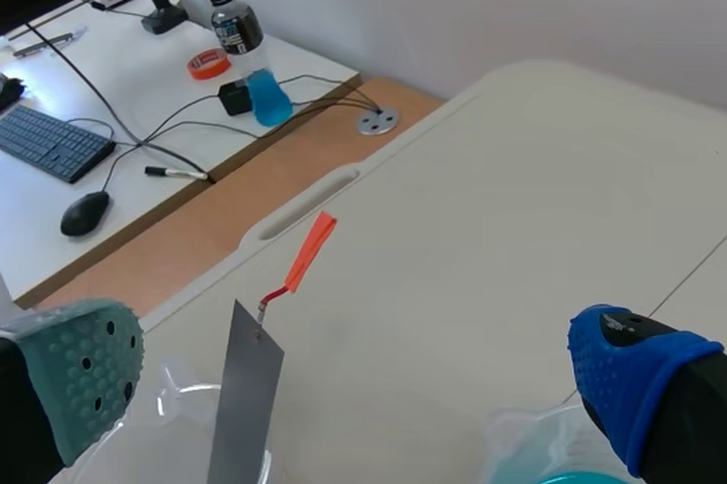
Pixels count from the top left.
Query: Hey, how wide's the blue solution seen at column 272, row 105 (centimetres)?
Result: 5.9 centimetres.
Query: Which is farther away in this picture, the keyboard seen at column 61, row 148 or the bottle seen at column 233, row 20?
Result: The keyboard.
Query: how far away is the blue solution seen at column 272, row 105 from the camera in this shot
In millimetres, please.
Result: 916 millimetres.
